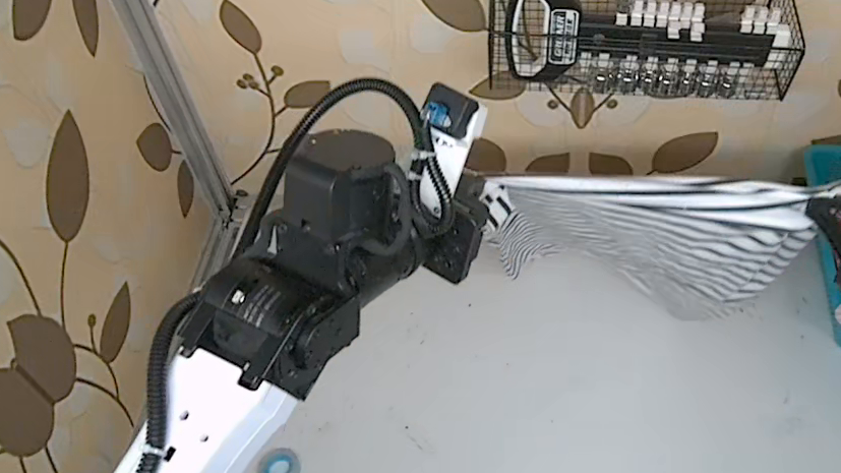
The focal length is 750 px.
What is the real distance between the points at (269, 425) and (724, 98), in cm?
67.5
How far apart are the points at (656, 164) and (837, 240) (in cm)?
60.0
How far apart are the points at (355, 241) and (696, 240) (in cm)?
37.4
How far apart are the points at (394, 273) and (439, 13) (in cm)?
59.1
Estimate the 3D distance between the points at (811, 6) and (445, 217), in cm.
70.1
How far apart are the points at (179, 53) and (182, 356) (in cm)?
78.4
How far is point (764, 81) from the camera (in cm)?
88.7
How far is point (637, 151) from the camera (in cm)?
119.6
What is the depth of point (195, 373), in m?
0.437
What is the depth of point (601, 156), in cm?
120.2
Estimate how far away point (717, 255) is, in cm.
74.6
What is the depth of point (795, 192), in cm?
66.1
